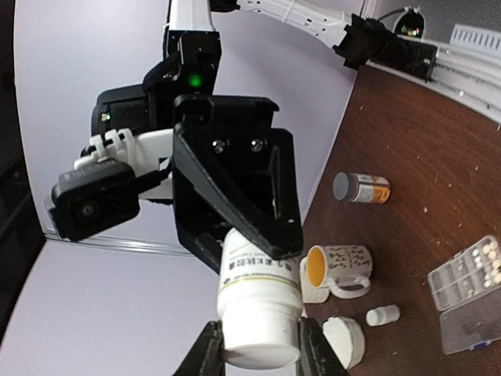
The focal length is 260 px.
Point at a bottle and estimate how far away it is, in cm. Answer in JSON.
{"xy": [260, 301], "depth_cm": 8.5}
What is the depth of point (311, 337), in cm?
7.7
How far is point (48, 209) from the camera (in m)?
0.105
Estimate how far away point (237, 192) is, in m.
0.112
